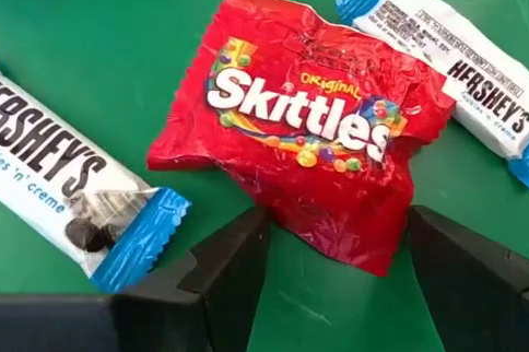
What width must the gripper clear to close on the red candy at pixel column 315, row 141? Reply in plain English.
The true width of the red candy at pixel column 315, row 141 is 69 mm.
